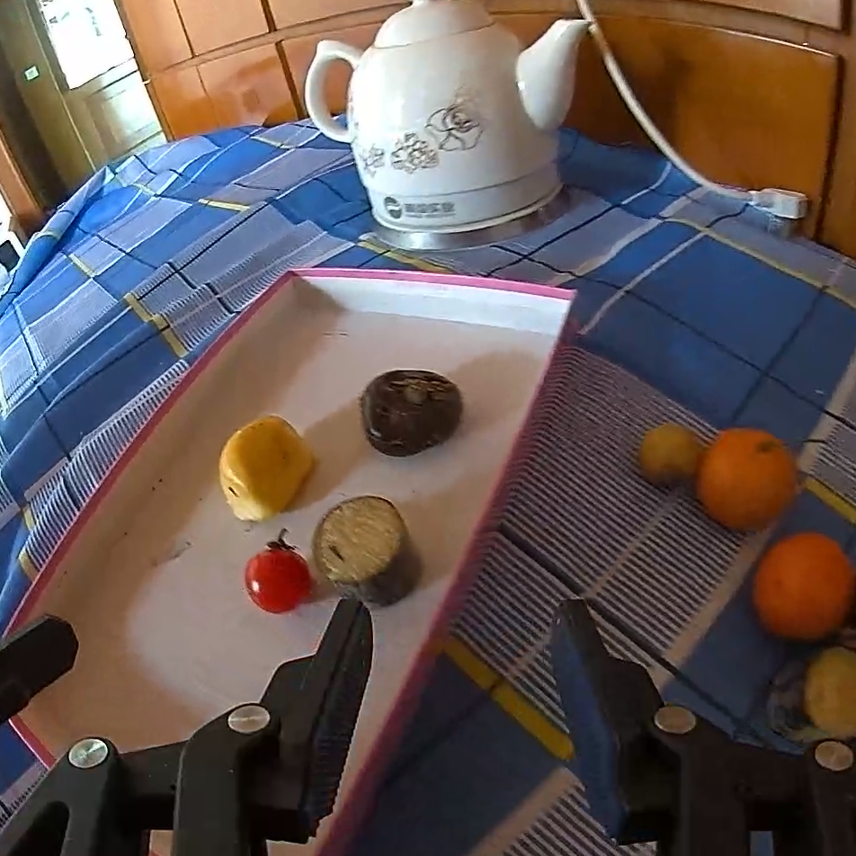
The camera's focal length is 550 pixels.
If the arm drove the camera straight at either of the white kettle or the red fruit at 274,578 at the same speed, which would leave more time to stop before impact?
The white kettle
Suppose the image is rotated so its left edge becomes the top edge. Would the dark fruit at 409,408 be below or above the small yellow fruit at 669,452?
Above
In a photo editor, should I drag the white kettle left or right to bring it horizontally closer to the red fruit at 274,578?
Left
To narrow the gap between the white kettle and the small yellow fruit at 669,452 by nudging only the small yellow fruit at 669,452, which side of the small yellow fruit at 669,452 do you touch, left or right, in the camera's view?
Right
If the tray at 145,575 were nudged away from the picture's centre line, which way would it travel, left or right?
Left
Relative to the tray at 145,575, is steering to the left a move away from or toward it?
Toward
